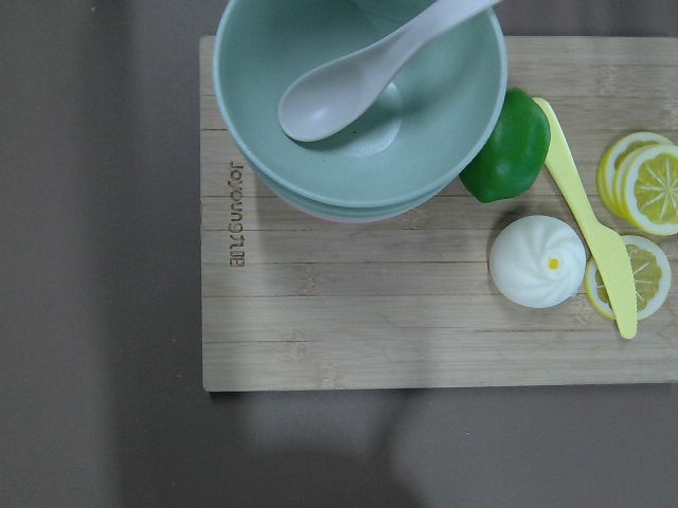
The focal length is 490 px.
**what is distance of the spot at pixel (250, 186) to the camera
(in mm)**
325 millimeters.

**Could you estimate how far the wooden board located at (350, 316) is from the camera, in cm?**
33 centimeters.

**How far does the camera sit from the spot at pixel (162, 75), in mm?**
338 millimeters.

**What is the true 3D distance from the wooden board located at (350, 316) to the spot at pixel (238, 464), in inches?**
5 inches.

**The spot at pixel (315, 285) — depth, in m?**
0.33 meters.

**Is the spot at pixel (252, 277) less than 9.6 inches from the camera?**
No.

